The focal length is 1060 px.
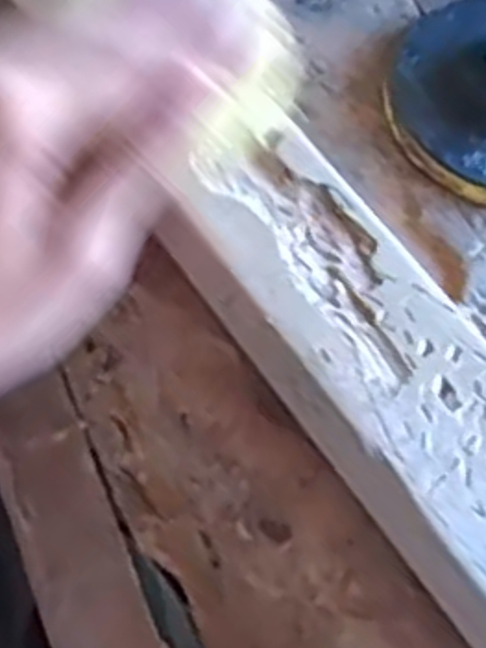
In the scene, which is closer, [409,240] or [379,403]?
[379,403]

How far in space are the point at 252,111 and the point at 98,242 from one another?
74 millimetres

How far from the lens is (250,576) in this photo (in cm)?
32.4

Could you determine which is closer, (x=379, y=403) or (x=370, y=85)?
(x=379, y=403)

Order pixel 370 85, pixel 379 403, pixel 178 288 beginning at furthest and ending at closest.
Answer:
pixel 370 85 → pixel 178 288 → pixel 379 403

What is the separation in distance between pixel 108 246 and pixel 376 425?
0.294 ft

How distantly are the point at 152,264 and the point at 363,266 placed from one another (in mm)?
70

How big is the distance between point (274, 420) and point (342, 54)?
14.6 centimetres

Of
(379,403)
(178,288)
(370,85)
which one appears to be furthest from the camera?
(370,85)

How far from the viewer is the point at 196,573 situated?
0.334 m

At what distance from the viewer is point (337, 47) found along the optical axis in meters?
0.393

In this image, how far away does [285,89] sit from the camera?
34.0cm

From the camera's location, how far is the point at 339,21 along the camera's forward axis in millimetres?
398

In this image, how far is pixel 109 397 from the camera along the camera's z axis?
1.152 feet

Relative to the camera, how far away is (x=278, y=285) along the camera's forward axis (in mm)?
316

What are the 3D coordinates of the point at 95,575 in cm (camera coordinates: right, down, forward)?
(-4.5, 7.5, 33.9)

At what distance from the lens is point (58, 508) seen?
0.344 metres

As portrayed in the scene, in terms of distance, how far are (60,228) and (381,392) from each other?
101 millimetres

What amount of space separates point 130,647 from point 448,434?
114mm

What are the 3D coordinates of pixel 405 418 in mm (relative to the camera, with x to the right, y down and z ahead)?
(46, 26, 304)

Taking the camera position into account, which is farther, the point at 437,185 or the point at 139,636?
the point at 437,185

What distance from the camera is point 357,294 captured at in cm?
31.9

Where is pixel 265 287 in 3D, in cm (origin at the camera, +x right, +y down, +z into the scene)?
(0.7, -1.1, 31.4)
